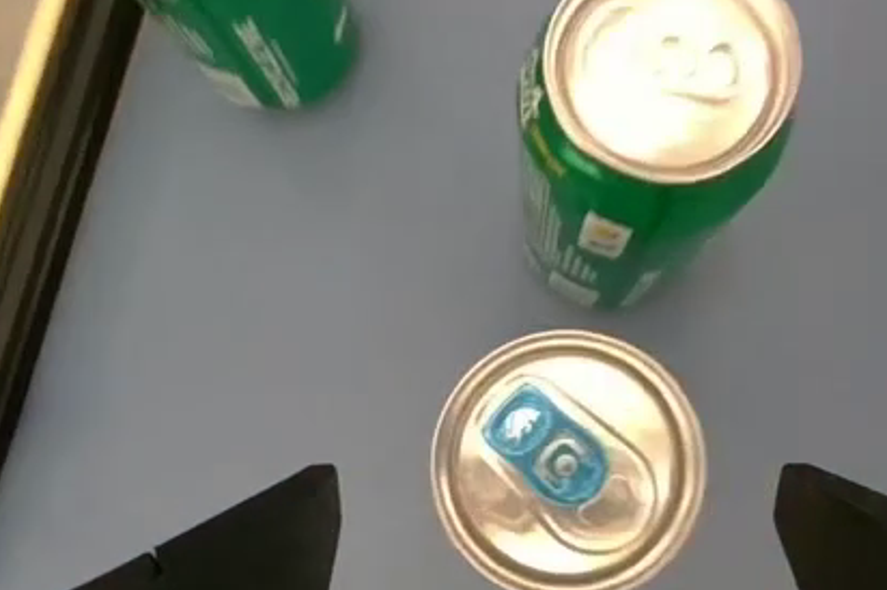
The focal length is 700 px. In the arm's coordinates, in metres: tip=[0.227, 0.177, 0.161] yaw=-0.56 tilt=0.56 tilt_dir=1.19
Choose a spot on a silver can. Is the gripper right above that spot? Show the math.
Silver can: at (567, 446)
Where the gripper would land: (564, 499)
Offset right in the image ≈ 0.001 m
Offset up in the image ≈ 0.010 m
Image right, in the arm's axes = (cos(yaw), sin(yaw)) = (cos(-0.56), sin(-0.56)) = (0.847, -0.531)
Image up, in the arm's axes = (-sin(yaw), cos(yaw)) = (0.531, 0.847)
Move = offset right · image right + offset up · image up = 0.001 · (0.847, -0.531) + 0.010 · (0.531, 0.847) = (0.006, 0.008) m
Target = tip + move = (0.227, 0.177) + (0.006, 0.008) = (0.233, 0.185) m
Distance to move = √(0.006² + 0.008²) = 0.010 m
Lined up (within 0.02 m)? 0.010 < 0.02, so yes
